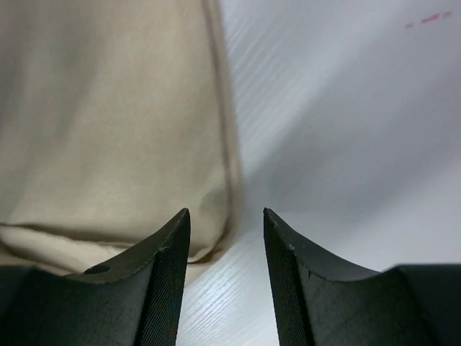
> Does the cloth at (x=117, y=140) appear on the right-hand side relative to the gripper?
No.
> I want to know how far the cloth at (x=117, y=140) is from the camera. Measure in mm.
155
